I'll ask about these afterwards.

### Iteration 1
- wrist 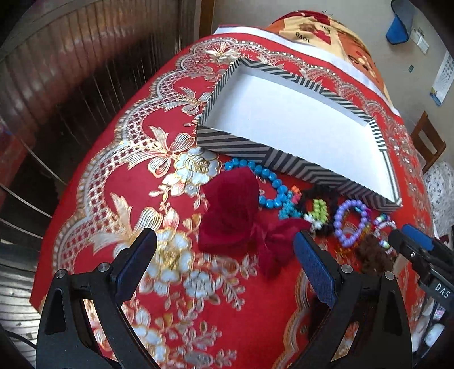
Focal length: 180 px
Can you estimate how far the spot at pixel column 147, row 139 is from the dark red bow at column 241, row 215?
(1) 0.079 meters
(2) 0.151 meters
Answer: 2

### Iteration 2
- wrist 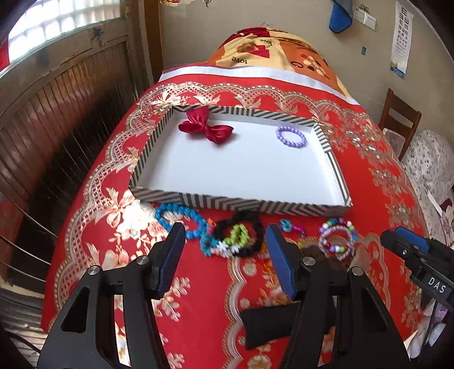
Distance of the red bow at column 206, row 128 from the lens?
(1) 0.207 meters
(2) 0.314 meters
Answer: 2
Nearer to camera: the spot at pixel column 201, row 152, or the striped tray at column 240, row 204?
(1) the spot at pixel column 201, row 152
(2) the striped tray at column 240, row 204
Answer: 2
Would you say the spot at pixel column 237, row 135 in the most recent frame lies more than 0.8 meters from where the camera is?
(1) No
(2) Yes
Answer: 1

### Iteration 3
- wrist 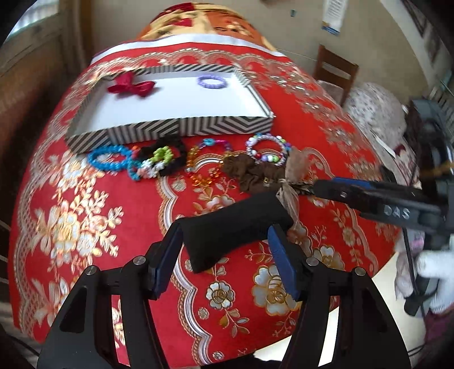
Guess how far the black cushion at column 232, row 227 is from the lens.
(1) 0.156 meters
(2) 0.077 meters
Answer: 1
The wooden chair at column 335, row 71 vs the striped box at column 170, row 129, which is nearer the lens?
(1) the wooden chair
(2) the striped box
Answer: 2
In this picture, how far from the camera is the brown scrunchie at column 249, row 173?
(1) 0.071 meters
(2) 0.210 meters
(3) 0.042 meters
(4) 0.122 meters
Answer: 2
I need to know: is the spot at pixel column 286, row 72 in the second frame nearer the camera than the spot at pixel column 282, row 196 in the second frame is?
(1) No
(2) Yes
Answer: 1
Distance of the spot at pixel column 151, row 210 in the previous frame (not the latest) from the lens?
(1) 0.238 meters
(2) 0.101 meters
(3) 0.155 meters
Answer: 1

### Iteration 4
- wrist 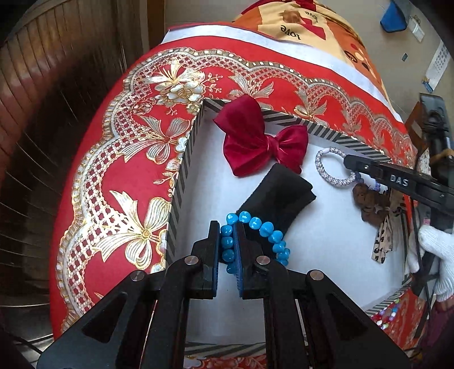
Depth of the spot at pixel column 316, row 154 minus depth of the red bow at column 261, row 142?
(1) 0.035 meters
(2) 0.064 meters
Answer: 1
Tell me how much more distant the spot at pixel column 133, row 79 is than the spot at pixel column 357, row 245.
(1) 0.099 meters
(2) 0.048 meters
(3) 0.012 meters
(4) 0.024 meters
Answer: 2
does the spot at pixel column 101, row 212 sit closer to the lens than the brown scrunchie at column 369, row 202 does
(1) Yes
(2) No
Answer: 1

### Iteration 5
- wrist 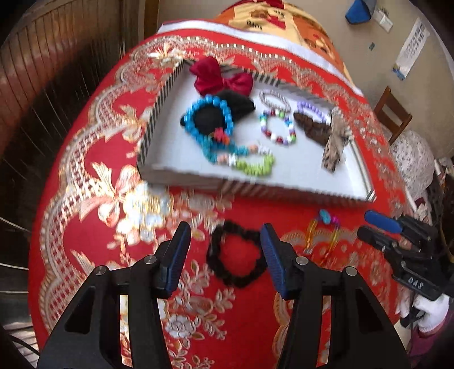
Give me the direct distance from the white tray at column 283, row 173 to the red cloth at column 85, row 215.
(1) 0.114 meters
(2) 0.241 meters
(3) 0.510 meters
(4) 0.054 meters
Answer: 2

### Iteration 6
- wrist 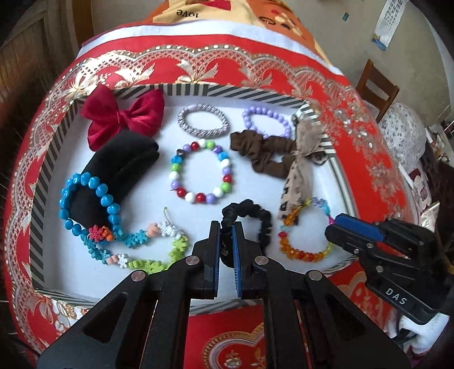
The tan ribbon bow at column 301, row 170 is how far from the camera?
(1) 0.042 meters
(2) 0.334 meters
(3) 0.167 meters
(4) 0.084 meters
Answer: 3
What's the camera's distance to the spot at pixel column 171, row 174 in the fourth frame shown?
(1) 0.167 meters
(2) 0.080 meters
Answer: 1
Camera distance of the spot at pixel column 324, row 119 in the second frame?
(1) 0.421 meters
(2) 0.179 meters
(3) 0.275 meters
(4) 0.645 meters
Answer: 1
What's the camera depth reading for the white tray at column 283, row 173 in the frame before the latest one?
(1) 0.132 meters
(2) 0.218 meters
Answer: 2
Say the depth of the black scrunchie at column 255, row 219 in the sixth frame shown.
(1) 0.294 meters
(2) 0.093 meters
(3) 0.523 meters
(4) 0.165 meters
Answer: 4
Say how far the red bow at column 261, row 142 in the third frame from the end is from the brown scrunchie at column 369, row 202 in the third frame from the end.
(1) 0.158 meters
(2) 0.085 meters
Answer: 1
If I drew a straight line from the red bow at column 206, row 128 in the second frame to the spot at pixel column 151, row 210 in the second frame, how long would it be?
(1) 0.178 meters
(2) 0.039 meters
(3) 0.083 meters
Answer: 1
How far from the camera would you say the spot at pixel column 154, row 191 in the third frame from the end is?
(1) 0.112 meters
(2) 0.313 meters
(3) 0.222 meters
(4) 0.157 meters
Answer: 4
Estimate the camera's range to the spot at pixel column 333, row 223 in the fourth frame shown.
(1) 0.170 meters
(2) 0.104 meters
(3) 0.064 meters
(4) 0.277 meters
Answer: 1
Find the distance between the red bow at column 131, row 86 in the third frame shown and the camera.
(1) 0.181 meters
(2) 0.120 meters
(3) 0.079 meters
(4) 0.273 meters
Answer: 4
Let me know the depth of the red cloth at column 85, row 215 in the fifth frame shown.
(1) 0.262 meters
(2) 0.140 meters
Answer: 2
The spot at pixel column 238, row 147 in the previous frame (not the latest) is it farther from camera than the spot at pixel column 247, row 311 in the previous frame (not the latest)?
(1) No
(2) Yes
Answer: 2
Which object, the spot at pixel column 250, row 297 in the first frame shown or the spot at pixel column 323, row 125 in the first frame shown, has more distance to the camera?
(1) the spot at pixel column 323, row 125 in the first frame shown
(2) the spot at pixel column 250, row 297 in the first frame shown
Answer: 1
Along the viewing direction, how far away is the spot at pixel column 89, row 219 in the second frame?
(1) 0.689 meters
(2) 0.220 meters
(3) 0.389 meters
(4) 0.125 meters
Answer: 2
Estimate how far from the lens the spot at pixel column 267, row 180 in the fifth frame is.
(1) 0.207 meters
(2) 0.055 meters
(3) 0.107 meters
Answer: 1
